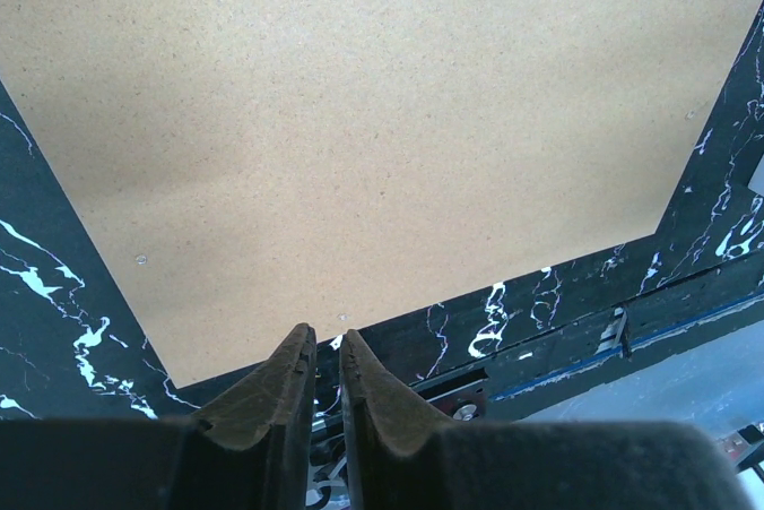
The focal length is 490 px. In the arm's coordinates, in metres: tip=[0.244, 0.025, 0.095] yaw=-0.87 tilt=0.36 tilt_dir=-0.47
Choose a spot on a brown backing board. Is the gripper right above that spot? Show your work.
Brown backing board: at (347, 158)
Where the gripper would land: (267, 201)
Gap right in the image ≈ 0.035 m
Gap up in the image ≈ 0.014 m
Image right, in the arm's axes = (cos(yaw), sin(yaw)) = (cos(-0.87), sin(-0.87)) = (0.645, -0.764)
Image up, in the arm's axes = (-sin(yaw), cos(yaw)) = (0.764, 0.645)
Move = gap right · image right + gap up · image up = 0.035 · (0.645, -0.764) + 0.014 · (0.764, 0.645) = (0.033, -0.018) m
New position = tip + move = (0.244, 0.025) + (0.033, -0.018) = (0.277, 0.007) m
Length of the move = √(0.033² + (-0.018)²) = 0.038 m
Lined up (within 0.02 m)? 0.038 ≥ 0.02, so no
